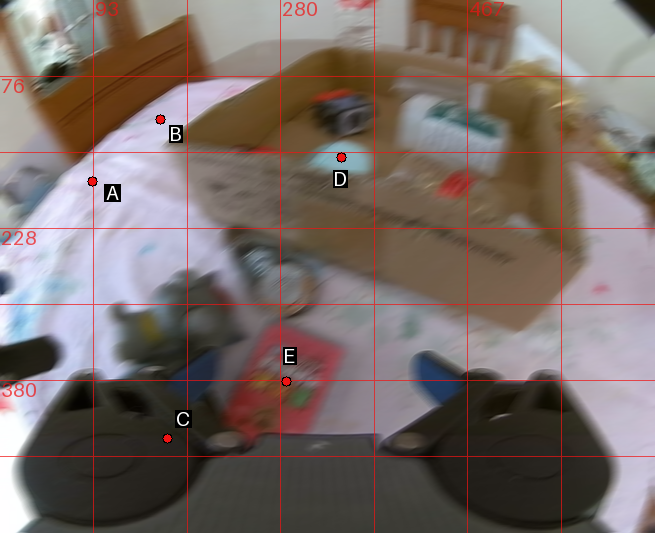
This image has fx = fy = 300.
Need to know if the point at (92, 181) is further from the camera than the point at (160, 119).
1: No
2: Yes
1: No
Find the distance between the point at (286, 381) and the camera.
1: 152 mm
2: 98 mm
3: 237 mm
1: 152 mm
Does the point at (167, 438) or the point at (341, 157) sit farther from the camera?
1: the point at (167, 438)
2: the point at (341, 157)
2: the point at (341, 157)
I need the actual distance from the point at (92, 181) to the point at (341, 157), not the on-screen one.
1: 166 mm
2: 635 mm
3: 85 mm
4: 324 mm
4: 324 mm
